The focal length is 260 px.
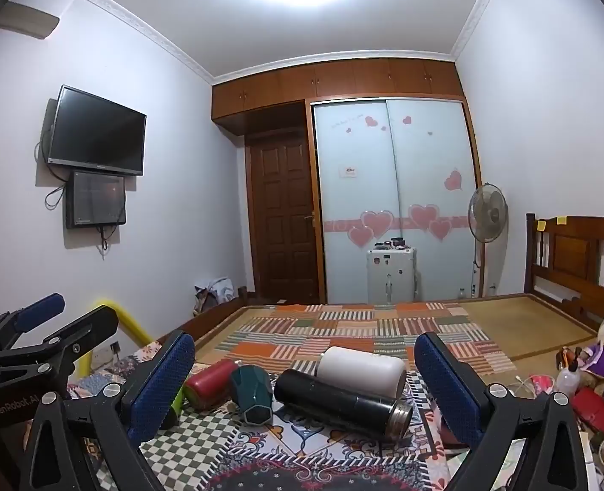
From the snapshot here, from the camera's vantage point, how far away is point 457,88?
191.5 cm

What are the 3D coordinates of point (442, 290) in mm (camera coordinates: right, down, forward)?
(1285, 393, 2139)

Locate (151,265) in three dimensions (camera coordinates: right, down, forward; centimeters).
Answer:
(-104.4, 12.4, 160.3)

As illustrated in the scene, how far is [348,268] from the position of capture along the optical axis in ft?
7.69

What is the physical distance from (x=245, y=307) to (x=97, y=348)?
3.209 ft

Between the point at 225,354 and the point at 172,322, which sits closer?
the point at 225,354

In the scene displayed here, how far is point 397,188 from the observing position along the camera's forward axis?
2.18 metres

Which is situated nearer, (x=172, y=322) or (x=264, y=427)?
(x=264, y=427)

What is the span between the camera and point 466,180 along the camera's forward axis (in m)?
2.01

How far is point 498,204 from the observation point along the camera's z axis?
1504mm

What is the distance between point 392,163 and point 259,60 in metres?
1.68

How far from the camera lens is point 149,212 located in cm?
161.7

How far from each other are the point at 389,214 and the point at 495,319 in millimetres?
1398

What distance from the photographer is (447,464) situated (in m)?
0.20

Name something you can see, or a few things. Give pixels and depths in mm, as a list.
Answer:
- red cup (210, 382): 382 mm

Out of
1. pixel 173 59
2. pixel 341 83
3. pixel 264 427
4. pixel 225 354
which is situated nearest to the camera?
pixel 264 427

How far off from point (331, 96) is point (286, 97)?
439mm

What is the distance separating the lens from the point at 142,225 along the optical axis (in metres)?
1.54
